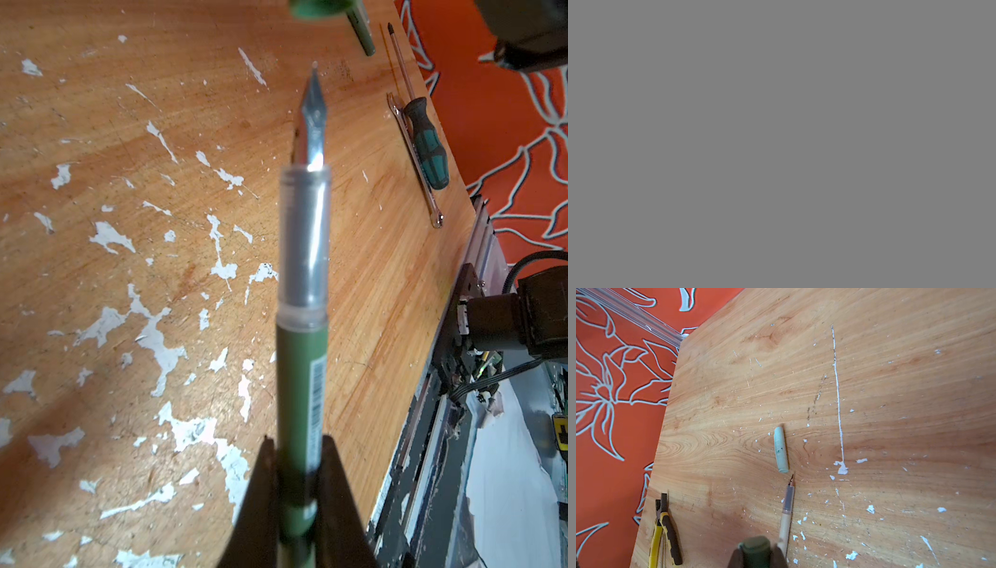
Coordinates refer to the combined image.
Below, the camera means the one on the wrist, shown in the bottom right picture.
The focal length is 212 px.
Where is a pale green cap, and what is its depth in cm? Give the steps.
Position in the image: (782, 449)
Opposite edges: (777, 426), (783, 473)
Span in the image = √((783 - 777)² + (473 - 426)²) = 47 px
Actual span ≈ 6.0 cm
Depth = focal length · actual span / span in the image = 212 · 6.0 / 47 = 27.1 cm
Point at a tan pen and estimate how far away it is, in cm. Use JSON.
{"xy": [786, 516], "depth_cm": 24.9}
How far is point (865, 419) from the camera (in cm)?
22.0
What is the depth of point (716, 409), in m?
0.440
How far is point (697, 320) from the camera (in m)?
0.640
